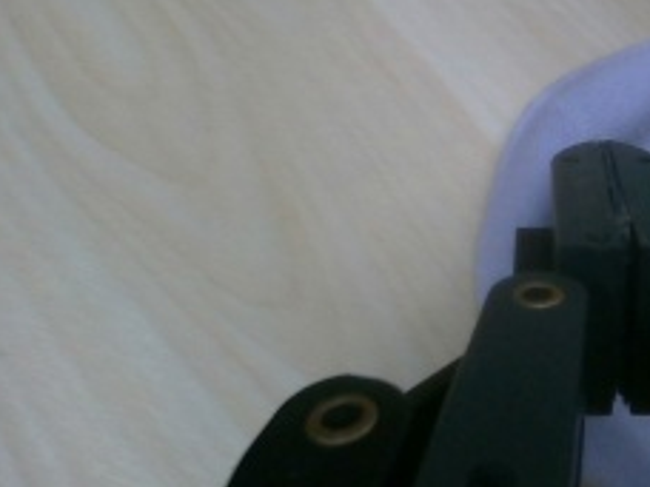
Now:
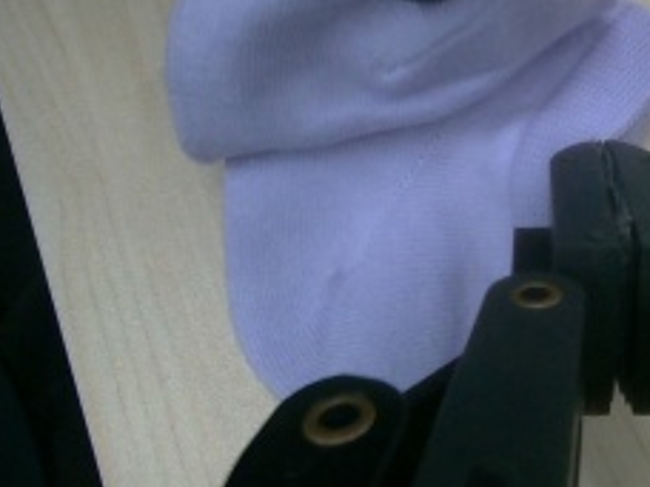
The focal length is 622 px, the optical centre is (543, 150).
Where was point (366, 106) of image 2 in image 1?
moved
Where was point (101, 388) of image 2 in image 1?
out of view
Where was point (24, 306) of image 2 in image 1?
out of view
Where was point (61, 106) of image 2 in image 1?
out of view
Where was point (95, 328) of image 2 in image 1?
out of view
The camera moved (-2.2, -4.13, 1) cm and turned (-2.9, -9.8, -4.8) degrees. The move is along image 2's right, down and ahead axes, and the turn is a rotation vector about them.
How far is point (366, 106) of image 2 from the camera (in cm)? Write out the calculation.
Same point in image 1: it moved, so can't triangulate
Estimated depth ≈ 11.6 cm
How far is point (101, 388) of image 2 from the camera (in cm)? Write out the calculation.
Same point in image 1: out of view, so can't triangulate
Estimated depth ≈ 12.1 cm
